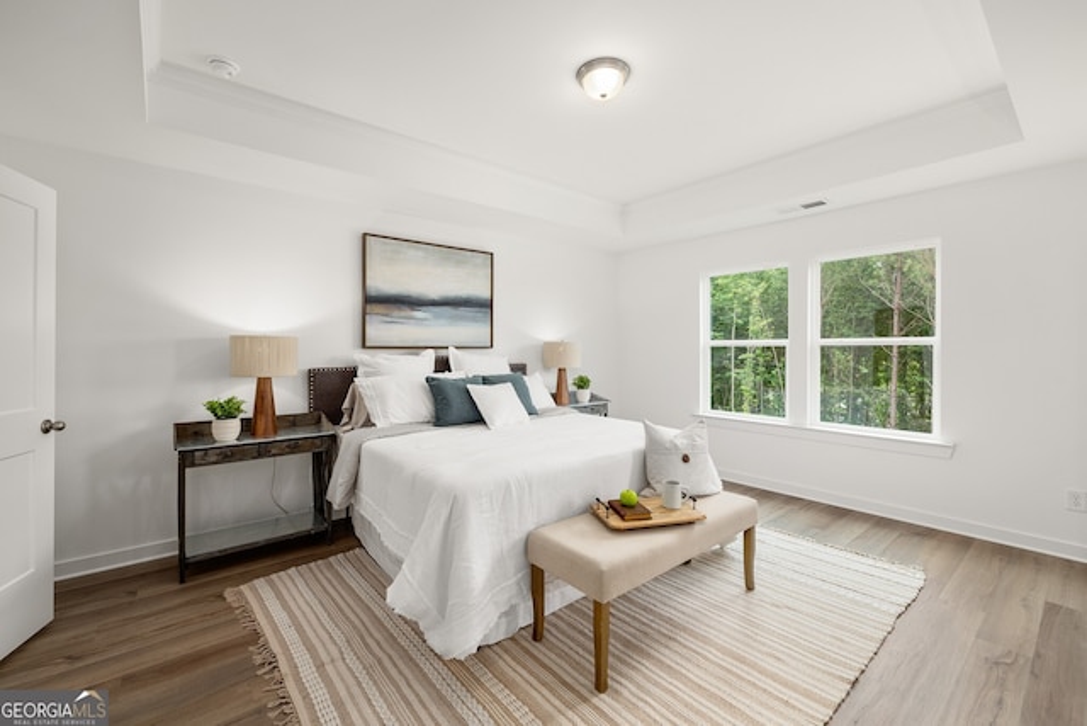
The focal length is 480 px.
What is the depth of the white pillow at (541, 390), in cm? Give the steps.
Edges: (531, 373), (546, 410)
Physical size ≈ 32.3 cm
Size in the image = √((546 - 531)² + (410 - 373)²) = 40 px
Distance from the camera = focal length × physical size / size in the image = 480 × 32.3 / 40 = 387.6 cm
